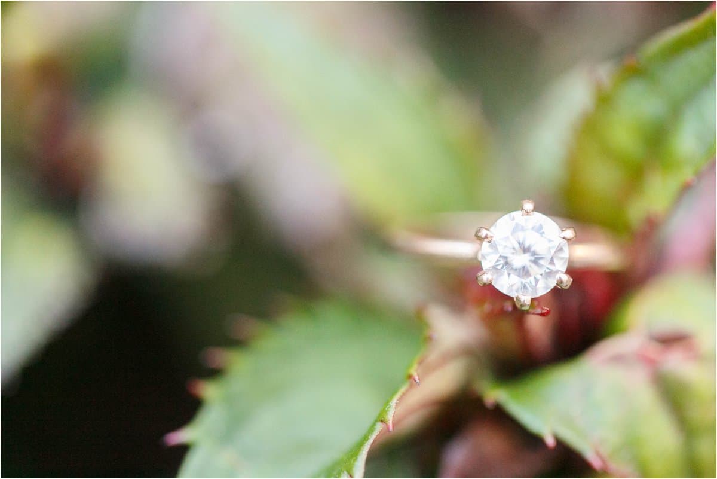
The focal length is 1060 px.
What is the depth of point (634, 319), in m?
0.09
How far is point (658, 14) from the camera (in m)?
0.12
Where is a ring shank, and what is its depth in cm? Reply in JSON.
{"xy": [466, 248], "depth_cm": 8.9}
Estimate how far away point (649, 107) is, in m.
0.09
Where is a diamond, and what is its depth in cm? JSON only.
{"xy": [524, 255], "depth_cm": 7.7}
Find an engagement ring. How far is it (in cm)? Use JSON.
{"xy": [514, 249], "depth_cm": 7.8}
